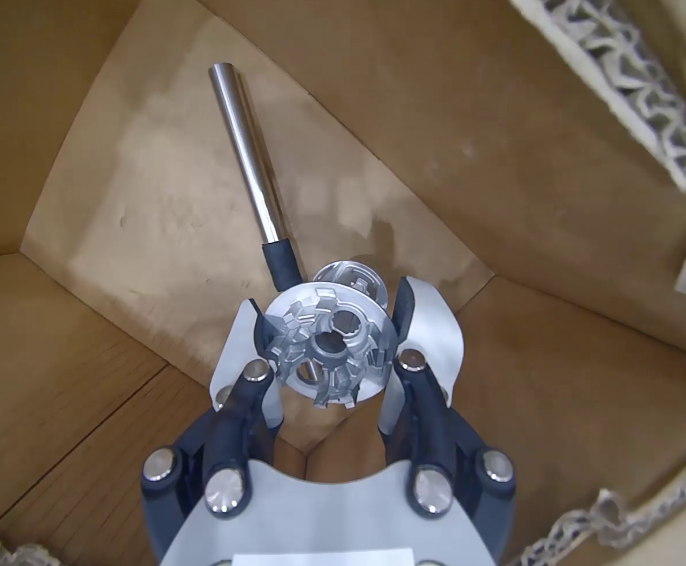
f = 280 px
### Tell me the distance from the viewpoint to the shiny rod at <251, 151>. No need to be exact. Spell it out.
seventeen centimetres

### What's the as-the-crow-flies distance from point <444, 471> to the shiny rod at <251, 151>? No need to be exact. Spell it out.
eighteen centimetres

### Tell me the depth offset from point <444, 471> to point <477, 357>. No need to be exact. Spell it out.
ten centimetres

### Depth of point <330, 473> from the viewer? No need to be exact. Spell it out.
twenty centimetres

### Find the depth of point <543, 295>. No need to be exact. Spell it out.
fifteen centimetres

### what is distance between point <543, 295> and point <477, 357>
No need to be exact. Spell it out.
five centimetres

